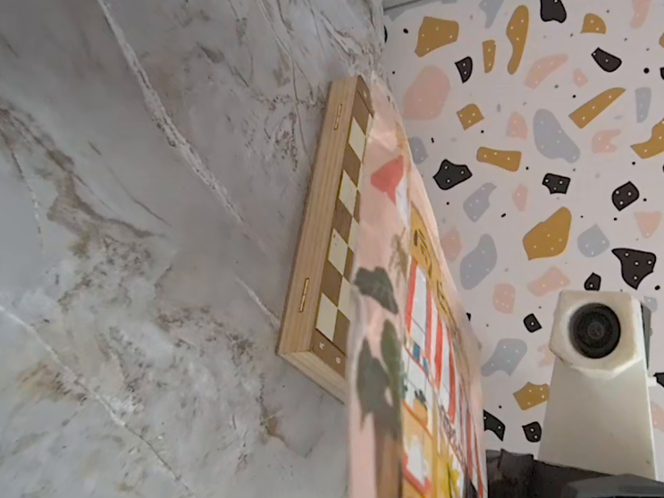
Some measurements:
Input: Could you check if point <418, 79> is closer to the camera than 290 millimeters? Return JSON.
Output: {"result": false}
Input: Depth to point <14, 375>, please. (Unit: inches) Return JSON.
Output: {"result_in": 10.1}
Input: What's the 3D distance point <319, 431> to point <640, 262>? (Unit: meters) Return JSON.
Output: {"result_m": 0.370}
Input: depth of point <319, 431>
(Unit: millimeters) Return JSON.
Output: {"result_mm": 458}
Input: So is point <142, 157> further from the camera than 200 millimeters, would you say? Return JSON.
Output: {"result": true}
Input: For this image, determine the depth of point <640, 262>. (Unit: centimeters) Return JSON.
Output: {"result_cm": 58.8}
